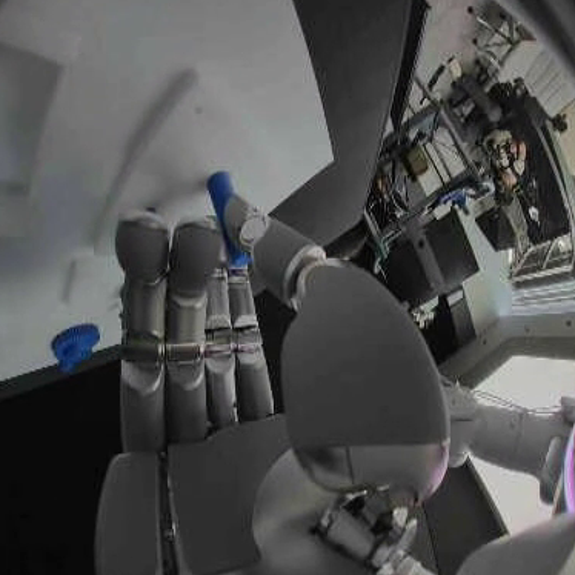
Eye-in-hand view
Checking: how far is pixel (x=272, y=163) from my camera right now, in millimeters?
Roughly 155 millimeters
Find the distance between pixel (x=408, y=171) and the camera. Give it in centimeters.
Roughly 97.2 centimeters
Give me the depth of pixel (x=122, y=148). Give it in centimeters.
Roughly 6.9 centimeters
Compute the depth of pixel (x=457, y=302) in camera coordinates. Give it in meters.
Roughly 2.492 meters
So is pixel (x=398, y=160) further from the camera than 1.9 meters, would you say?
No
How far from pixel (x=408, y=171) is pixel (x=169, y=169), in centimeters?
Roughly 122.6 centimeters
